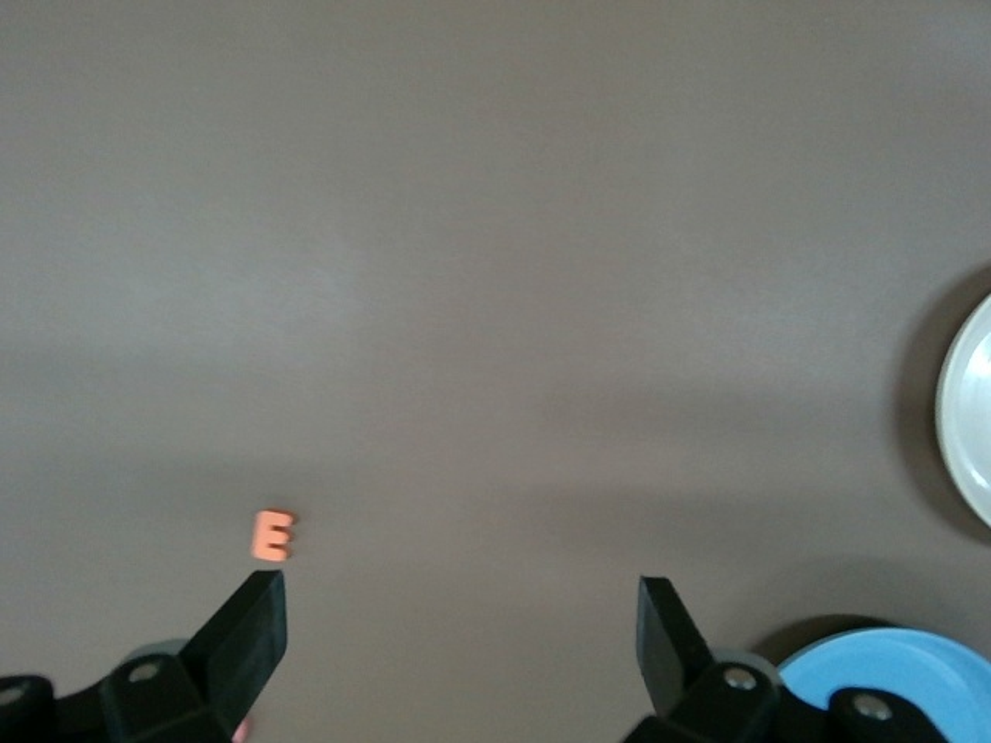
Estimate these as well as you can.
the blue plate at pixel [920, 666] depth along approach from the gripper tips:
21.6 centimetres.
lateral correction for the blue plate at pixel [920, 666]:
Right.
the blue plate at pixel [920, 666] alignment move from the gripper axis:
Right by 28.7 centimetres; down by 14.7 centimetres.
